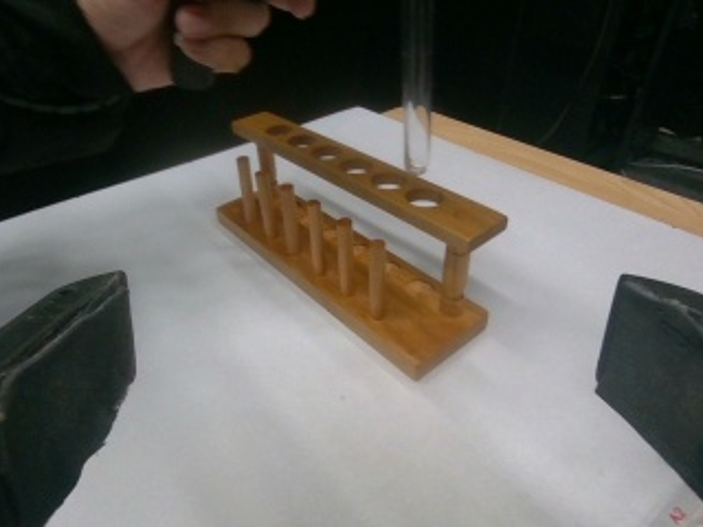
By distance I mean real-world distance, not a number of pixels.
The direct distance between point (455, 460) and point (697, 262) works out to 25.9 centimeters.
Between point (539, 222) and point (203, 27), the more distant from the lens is point (539, 222).
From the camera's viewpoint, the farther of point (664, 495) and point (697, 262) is point (697, 262).
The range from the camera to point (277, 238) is 37.8 centimeters.
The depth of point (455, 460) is 24.6 centimeters.
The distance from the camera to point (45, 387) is 6.2 centimeters.
